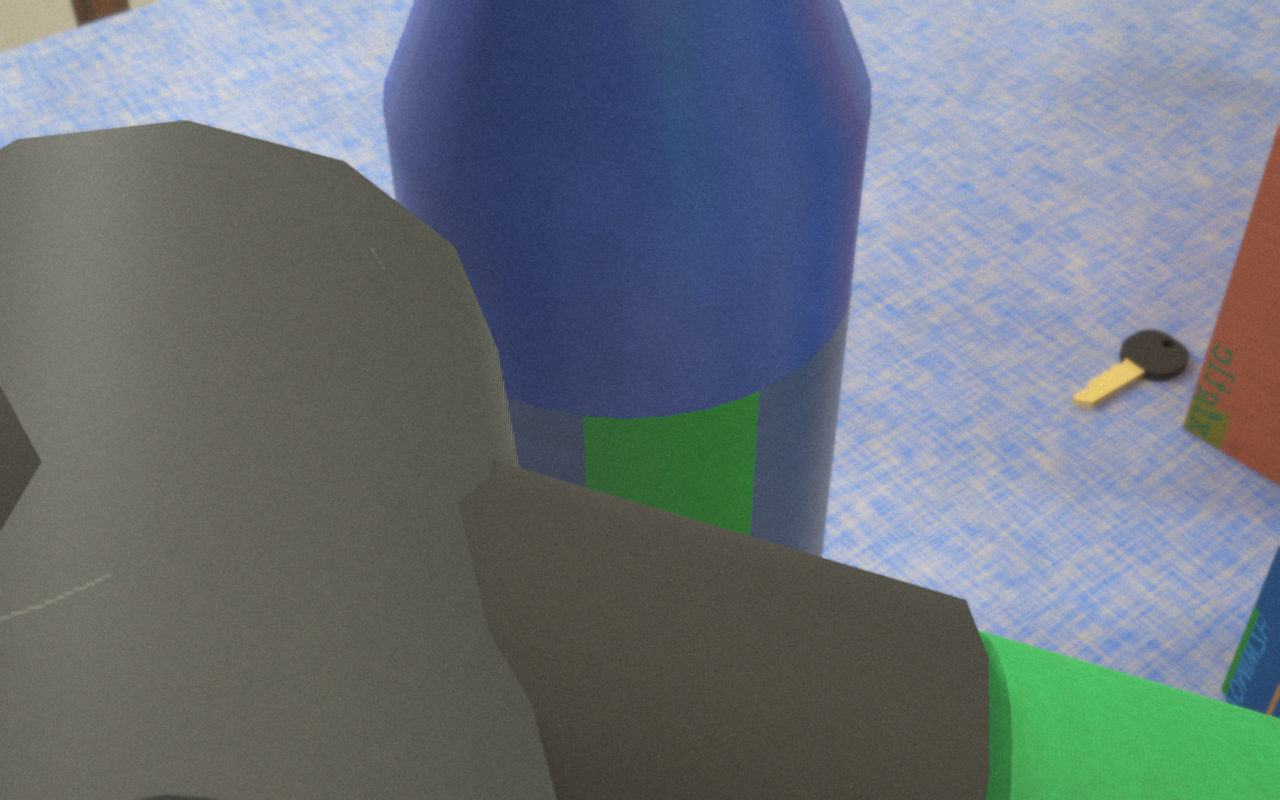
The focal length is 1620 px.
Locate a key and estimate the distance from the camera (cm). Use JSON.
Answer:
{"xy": [1137, 364], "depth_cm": 47.5}

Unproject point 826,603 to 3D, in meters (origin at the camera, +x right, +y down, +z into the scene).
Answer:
(0.016, 0.018, 0.142)

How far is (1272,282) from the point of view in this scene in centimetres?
41.2

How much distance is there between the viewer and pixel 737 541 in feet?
0.491

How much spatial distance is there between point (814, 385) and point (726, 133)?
0.057 meters

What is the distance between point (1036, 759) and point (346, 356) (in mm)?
69

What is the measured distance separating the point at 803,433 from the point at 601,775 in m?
0.147

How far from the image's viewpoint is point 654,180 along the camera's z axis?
222mm

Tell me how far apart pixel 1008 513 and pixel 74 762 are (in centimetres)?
36.1

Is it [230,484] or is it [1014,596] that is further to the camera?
[1014,596]

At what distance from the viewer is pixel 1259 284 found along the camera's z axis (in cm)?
41.5

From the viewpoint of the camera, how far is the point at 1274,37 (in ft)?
2.014

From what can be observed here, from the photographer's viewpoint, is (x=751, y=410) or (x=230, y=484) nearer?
(x=230, y=484)

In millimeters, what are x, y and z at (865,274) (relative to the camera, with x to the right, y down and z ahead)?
(71, -40, 511)

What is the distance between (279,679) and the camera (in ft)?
0.365

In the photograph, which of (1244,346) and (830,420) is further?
(1244,346)

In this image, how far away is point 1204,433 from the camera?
45.4cm

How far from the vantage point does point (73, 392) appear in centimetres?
12.8
